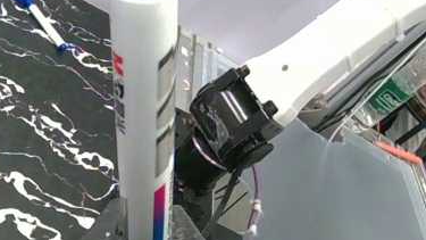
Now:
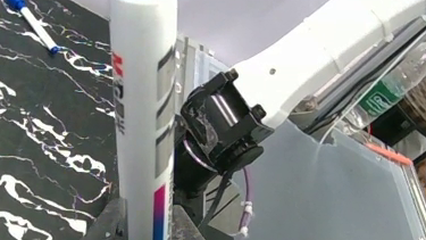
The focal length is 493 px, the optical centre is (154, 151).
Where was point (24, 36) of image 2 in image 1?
[32, 34]
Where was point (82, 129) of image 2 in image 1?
[90, 126]
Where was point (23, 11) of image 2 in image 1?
[31, 9]
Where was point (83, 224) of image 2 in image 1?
[91, 222]
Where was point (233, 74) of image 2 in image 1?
[245, 70]
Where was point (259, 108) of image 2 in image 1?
[271, 105]
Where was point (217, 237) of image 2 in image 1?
[226, 235]
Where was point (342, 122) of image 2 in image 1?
[351, 120]
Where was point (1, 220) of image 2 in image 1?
[10, 217]
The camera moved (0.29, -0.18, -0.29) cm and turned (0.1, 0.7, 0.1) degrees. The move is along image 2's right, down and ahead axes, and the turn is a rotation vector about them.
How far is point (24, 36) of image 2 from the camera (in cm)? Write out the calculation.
Same point in image 1: (32, 34)
Lens distortion: small
Without the rotation = (32, 34) rotated by (-0.1, -0.7, -0.1) degrees = (25, 35)
Shift in x = 25 - 24 = 1 px, too small to triangulate
Depth: about 59.2 cm
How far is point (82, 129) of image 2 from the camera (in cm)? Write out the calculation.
Same point in image 1: (90, 126)
Lens distortion: small
Without the rotation = (90, 126) rotated by (-0.1, -0.7, -0.1) degrees = (84, 127)
Shift in x = 84 - 82 = 2 px, too small to triangulate
Depth: about 55.3 cm
